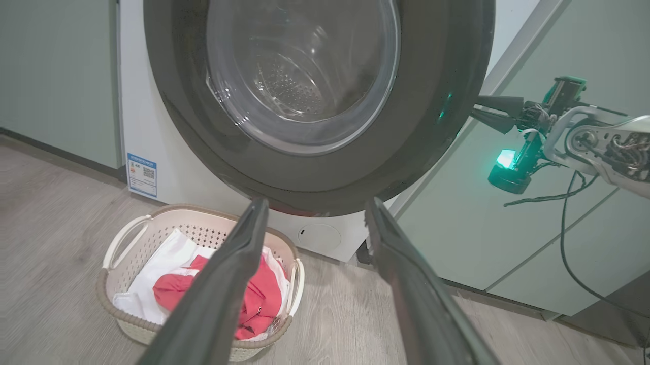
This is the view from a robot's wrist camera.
Does the spot at <225, 308> sit beyond the 38mm mark from the camera? Return a boolean.
True
How far is the spot at <414, 190> from me, looking through this camera? Use a full sentence.
The camera is separated from the spot at <414, 190> by 565mm.
How much distance lies between the spot at <145, 120> and the spot at <229, 20>, point to point? Use a full sentence.
The vector from the spot at <145, 120> to the spot at <229, 20> has a length of 268mm.
Please tell me the depth of the spot at <594, 334> as seen from the camera. Use a full sentence.
Seen from the camera, the spot at <594, 334> lies at a depth of 911mm.
Range to the spot at <226, 70>? Use a full sentence.
The distance between the lens and the spot at <226, 70> is 447mm.
How far from the camera would you say the spot at <103, 85> is? Use a full sentence.
The spot at <103, 85> appears at a camera distance of 464mm.
does the camera sit more than 800mm from the spot at <145, 120>
Return a boolean.
False
